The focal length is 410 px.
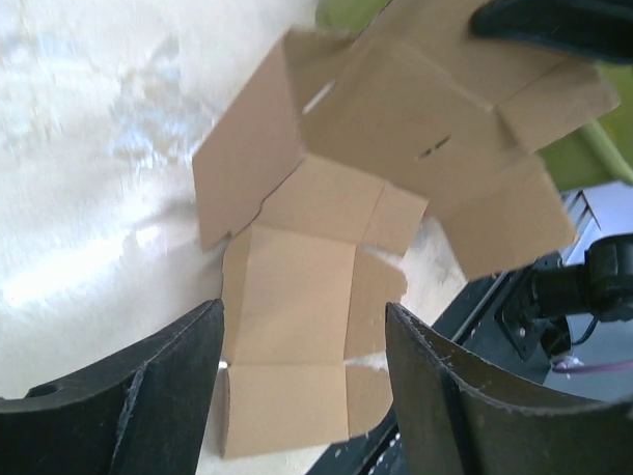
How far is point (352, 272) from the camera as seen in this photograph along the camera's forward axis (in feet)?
1.134

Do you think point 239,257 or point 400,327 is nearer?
point 400,327

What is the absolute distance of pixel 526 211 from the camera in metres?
0.304

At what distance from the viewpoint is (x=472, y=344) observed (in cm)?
43.7

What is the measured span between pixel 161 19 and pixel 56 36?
80 mm

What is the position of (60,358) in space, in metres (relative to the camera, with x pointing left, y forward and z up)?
(0.145, 0.229, -0.068)

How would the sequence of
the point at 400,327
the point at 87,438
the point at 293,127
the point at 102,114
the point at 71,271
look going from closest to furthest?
the point at 87,438 → the point at 400,327 → the point at 293,127 → the point at 71,271 → the point at 102,114

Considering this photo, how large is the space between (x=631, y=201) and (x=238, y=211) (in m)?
0.754

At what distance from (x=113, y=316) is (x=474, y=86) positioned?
25.8 centimetres

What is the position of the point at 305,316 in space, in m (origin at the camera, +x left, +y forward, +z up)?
(0.008, 0.319, -0.063)

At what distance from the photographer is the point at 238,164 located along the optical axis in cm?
17.9

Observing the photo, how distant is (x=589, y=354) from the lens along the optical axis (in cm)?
58.1

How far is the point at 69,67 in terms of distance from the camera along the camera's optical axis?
27.1 cm

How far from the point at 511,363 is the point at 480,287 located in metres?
0.095

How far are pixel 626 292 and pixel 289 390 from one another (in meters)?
0.365

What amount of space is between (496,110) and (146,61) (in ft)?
0.824

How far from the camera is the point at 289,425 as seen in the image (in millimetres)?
296

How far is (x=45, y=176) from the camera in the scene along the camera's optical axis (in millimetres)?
247

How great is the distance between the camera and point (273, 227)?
12.00 inches

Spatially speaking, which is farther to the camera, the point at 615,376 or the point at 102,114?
the point at 615,376

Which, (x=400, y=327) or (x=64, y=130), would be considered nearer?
(x=400, y=327)

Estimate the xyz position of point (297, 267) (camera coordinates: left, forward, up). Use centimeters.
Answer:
(1.5, 31.6, -2.3)

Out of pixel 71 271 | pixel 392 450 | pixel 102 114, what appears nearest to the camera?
pixel 71 271
